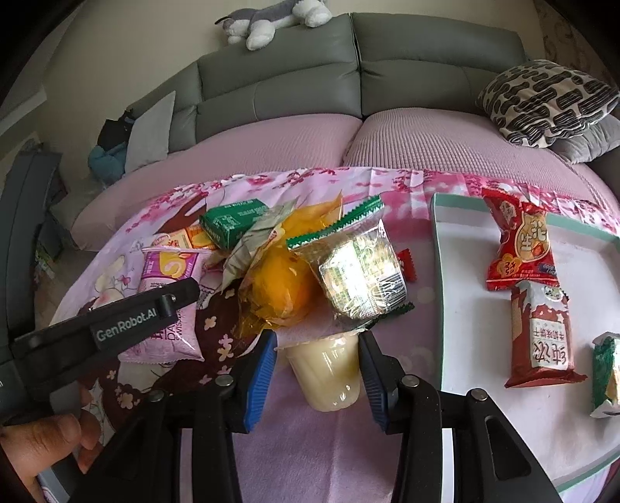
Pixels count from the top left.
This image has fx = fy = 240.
How far is point (x=332, y=118) from point (x=204, y=380)? (in m)
Answer: 0.78 m.
From the camera, how far is point (x=251, y=384)? (in m)
Answer: 0.08 m.
What's the distance from my viewpoint to point (x=126, y=319)? (in m)
Answer: 0.07 m.
Give me the direct distance from point (x=214, y=158) to point (x=352, y=318). (in m)
Answer: 0.58 m.
In this photo, does point (x=191, y=368) lie less than 0.3 m from the point the shot was taken from? Answer yes or no.
Answer: Yes.
How far back from point (x=204, y=380) is point (x=214, y=158) along the optical axis? (in m)
Answer: 0.39 m.
Distance of point (x=332, y=118) from the lens? (in m)
Answer: 0.65 m.
What's the distance from my viewpoint to point (x=352, y=318)? (in m)
Answer: 0.14 m.
